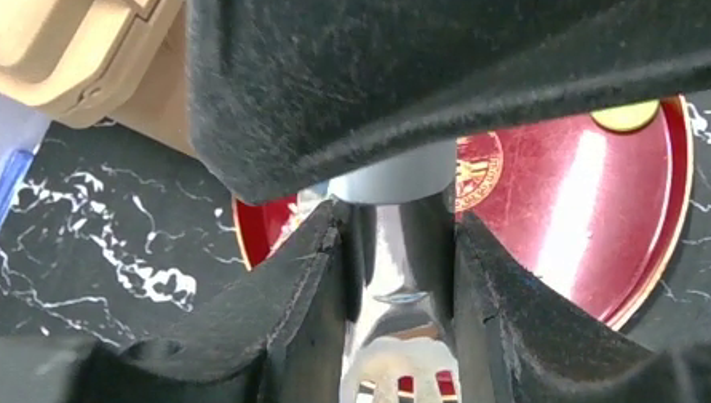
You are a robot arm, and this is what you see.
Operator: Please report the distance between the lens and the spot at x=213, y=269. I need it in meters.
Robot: About 0.513 meters
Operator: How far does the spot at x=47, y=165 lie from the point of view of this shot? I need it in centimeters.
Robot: About 59.8 centimeters
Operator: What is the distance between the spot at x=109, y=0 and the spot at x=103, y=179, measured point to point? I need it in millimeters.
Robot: About 246 millimeters
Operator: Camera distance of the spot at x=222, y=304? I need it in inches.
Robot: About 3.7 inches
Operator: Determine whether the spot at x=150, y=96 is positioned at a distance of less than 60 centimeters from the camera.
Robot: Yes
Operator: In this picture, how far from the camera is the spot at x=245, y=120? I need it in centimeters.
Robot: About 7.7 centimeters
